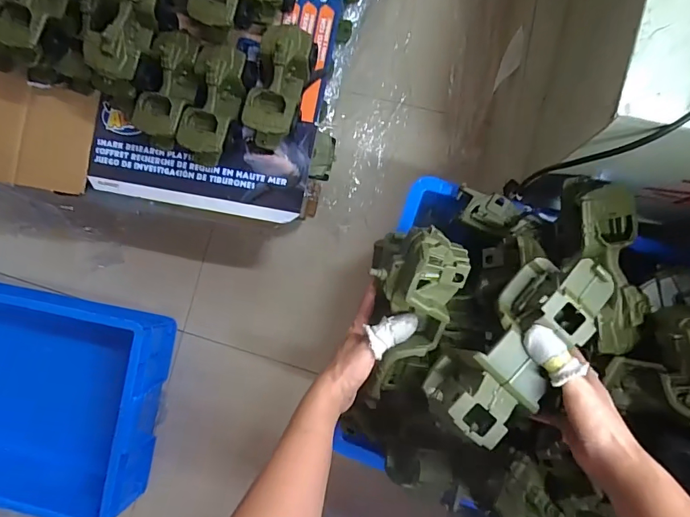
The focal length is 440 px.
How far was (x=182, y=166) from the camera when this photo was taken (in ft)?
2.472

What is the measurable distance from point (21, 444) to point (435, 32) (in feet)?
4.736

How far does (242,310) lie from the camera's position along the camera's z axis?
96.9 centimetres

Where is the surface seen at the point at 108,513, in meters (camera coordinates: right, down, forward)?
(-0.454, 0.489, 0.836)

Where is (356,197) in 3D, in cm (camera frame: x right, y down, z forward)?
(2.5, -13.0, 92.6)

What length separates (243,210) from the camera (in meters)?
0.735

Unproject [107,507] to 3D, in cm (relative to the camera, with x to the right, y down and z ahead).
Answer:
(-44.9, 47.2, 82.5)

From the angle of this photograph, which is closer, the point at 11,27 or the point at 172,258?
the point at 11,27

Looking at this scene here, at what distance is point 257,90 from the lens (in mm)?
677

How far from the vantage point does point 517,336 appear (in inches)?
14.31

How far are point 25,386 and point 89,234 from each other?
1.746 feet

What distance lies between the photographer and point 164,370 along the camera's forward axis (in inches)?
37.02

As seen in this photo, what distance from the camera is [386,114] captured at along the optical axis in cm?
92.4

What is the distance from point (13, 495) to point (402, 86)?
137.6 centimetres

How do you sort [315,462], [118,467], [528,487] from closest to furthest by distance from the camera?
[315,462]
[528,487]
[118,467]

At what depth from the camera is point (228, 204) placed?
744mm

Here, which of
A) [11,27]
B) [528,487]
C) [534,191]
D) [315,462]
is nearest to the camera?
[315,462]

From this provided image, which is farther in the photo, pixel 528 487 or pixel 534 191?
pixel 534 191

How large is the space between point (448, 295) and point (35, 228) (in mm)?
1079

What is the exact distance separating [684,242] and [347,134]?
610 millimetres

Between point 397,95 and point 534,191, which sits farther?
point 397,95

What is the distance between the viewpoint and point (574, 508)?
456 mm

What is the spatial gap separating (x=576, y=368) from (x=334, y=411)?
0.209 meters
